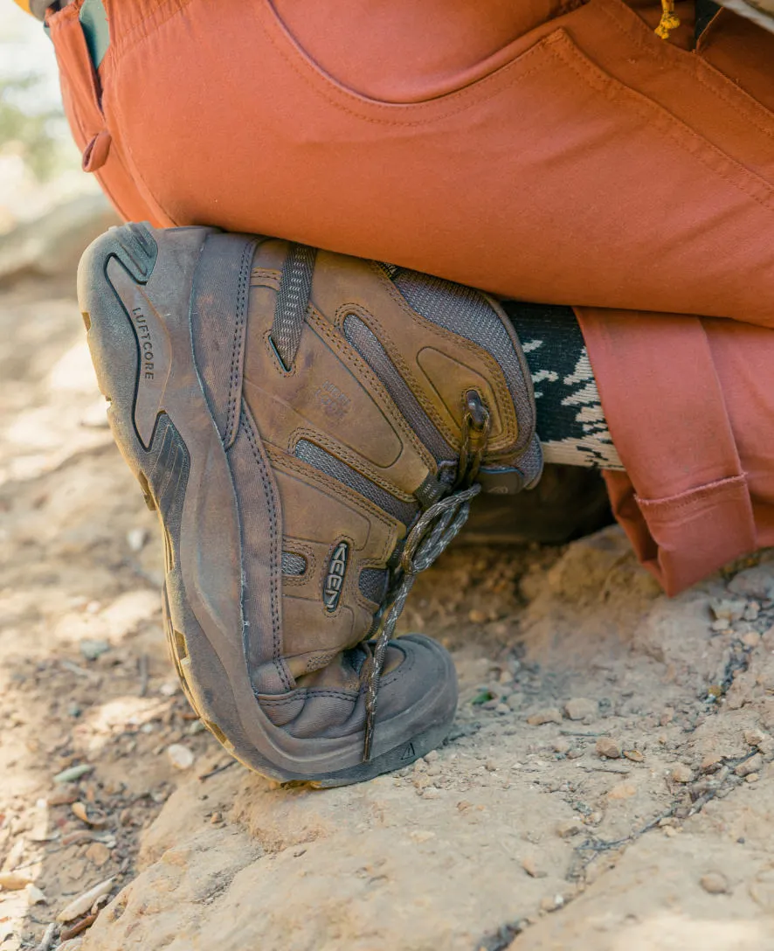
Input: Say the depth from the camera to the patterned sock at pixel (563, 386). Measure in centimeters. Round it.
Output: 62 centimetres
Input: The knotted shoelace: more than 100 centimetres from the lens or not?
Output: Nope
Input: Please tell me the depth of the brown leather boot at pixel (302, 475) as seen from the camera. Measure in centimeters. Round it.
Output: 61 centimetres
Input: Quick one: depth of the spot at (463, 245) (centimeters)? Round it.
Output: 59 centimetres
